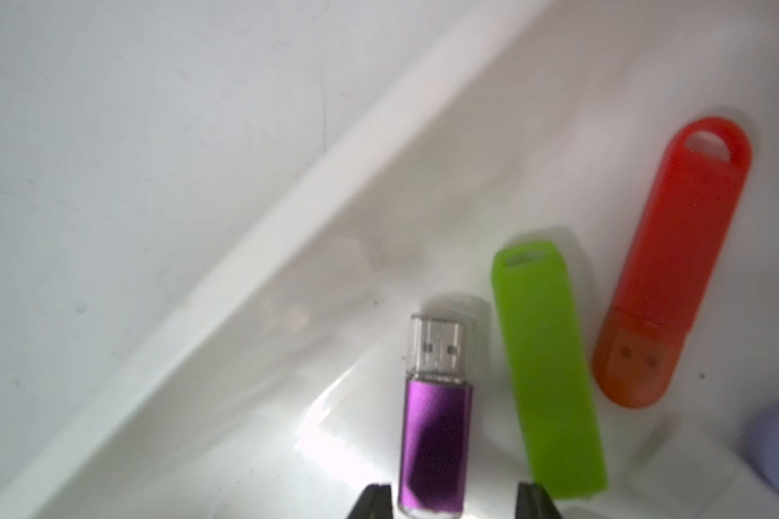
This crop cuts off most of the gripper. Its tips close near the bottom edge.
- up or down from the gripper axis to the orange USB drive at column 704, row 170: up
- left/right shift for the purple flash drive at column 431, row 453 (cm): 0.4 left
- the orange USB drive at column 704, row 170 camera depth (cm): 9.3
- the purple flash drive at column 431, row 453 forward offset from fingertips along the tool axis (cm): 1.3
